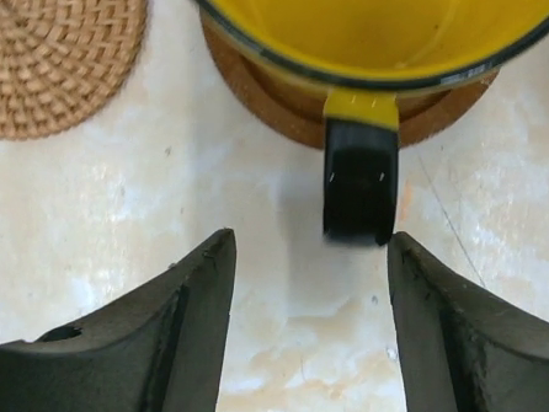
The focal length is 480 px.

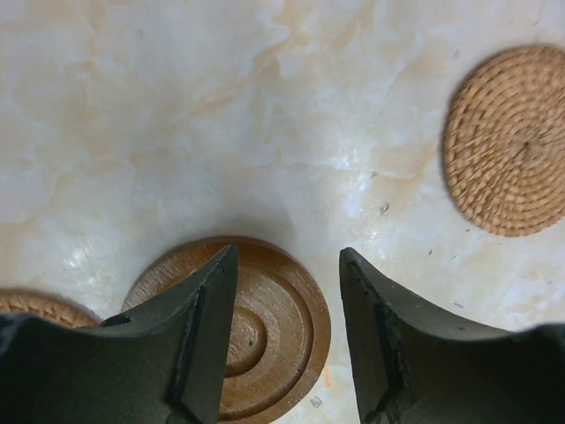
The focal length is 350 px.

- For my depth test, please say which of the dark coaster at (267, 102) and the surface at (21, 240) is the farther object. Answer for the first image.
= surface at (21, 240)
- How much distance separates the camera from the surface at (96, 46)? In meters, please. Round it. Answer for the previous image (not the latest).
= 0.17
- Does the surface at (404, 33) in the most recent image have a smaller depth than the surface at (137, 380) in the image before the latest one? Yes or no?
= No
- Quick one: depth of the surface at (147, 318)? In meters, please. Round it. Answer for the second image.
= 0.08
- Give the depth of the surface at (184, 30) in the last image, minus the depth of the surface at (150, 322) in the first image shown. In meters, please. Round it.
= 0.07
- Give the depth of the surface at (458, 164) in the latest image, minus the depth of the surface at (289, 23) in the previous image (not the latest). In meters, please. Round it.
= 0.03
